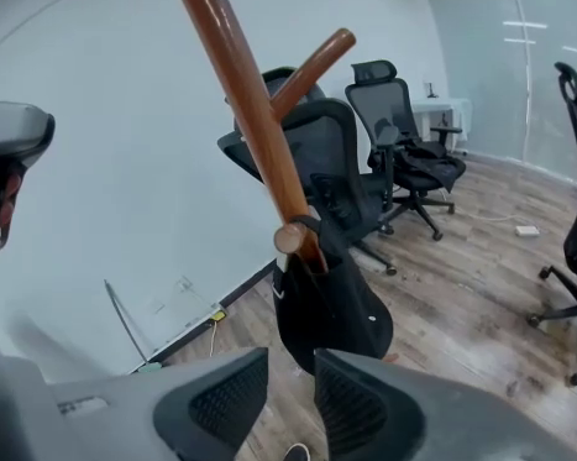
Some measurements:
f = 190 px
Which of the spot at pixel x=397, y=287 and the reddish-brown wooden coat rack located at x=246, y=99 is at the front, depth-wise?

The reddish-brown wooden coat rack located at x=246, y=99

